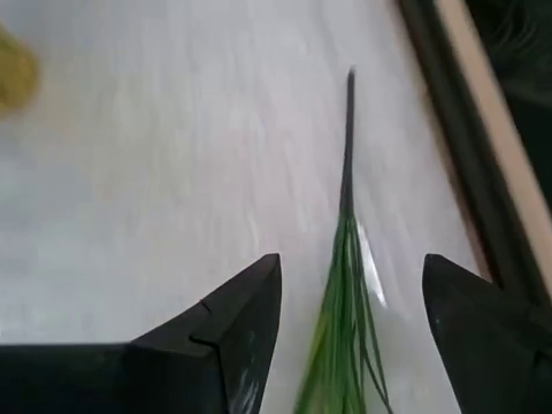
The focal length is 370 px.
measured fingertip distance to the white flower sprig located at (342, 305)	11.1 centimetres
